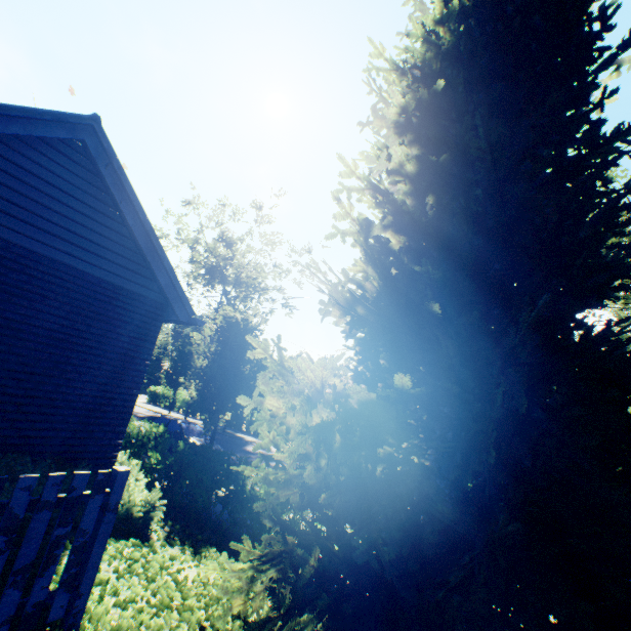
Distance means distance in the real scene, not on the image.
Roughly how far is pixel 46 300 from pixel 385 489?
572 centimetres

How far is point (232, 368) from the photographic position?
13280 mm

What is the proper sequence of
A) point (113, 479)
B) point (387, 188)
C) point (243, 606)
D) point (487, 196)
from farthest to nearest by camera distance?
1. point (387, 188)
2. point (243, 606)
3. point (487, 196)
4. point (113, 479)

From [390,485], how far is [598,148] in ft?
15.5

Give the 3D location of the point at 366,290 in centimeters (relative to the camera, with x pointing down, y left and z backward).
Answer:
(-41, -83, -533)

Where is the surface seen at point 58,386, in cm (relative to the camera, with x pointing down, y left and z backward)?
(116, 419, -535)

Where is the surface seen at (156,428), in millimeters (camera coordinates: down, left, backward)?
(3928, 5523, -11395)

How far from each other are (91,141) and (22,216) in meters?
1.54

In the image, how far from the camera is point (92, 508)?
311cm

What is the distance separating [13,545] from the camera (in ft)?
13.4

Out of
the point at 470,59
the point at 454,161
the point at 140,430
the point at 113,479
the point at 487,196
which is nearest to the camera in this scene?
the point at 113,479

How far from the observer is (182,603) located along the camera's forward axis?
404 centimetres

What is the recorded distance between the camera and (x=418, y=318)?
321 cm

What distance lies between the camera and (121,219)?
607 cm

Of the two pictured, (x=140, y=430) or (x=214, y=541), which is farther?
(x=140, y=430)

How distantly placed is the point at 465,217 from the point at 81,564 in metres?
5.35

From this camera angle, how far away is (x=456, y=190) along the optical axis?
5317 millimetres

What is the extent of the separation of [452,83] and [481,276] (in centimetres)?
316

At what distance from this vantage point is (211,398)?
523 inches

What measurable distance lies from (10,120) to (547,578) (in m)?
7.83

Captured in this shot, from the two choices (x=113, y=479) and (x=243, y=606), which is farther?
(x=243, y=606)

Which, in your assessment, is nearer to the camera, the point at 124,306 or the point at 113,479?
the point at 113,479

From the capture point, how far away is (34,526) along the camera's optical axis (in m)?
2.73
